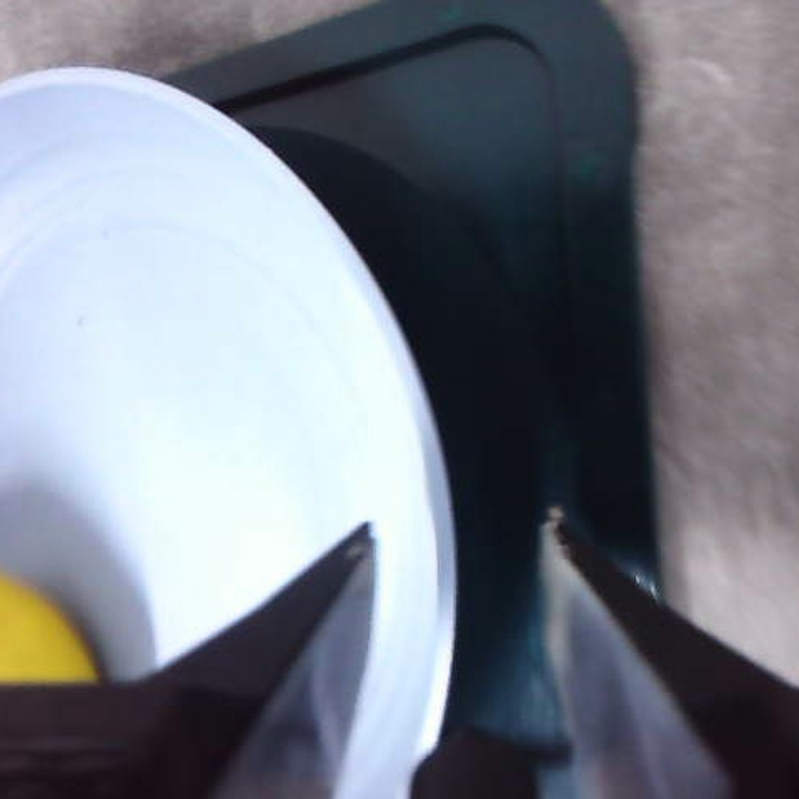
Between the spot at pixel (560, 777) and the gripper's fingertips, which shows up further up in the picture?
The gripper's fingertips.
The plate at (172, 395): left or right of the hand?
Left.
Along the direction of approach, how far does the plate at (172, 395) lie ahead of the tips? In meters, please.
0.068 m.
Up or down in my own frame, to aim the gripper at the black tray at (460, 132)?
Up.
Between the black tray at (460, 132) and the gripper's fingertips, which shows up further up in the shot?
The black tray at (460, 132).
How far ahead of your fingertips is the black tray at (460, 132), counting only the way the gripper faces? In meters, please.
0.054 m.
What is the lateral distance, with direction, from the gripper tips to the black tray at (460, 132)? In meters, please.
0.001 m left.
